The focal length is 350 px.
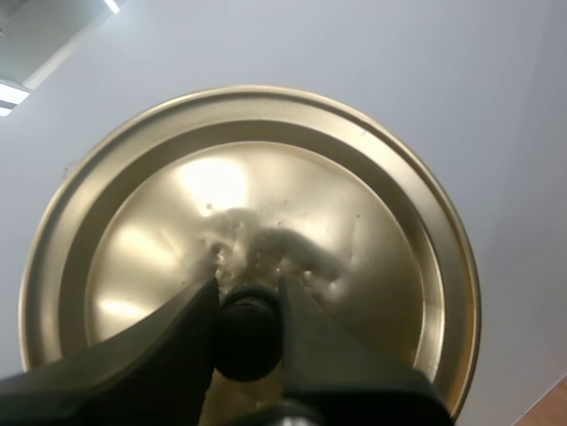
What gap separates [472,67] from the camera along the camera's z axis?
42.9 centimetres

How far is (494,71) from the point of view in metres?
0.437

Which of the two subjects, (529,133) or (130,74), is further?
(529,133)

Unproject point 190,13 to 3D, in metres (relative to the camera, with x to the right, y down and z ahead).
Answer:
(-0.101, -0.202, 0.349)

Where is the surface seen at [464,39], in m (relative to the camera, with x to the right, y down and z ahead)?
(0.216, -0.213, 0.421)

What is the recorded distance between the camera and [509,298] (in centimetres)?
50.1

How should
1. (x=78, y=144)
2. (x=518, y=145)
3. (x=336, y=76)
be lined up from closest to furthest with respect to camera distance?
(x=78, y=144) → (x=336, y=76) → (x=518, y=145)

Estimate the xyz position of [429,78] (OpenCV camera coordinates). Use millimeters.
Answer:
(170, -163, 418)

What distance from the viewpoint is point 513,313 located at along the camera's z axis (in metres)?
0.508

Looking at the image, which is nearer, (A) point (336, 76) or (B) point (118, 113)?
(B) point (118, 113)

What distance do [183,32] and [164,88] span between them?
0.060 m

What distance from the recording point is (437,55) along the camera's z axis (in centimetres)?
41.6

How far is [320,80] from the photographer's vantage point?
38.8cm

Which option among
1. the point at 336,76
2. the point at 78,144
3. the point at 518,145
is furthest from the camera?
the point at 518,145

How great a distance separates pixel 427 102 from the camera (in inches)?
16.63

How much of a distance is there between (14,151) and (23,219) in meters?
0.069

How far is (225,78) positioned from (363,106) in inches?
6.33

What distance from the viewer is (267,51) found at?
0.371 meters

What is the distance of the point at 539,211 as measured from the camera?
48.5 cm

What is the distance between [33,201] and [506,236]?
583 millimetres

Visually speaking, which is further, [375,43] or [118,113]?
[375,43]

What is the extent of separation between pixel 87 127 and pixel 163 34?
0.122 metres
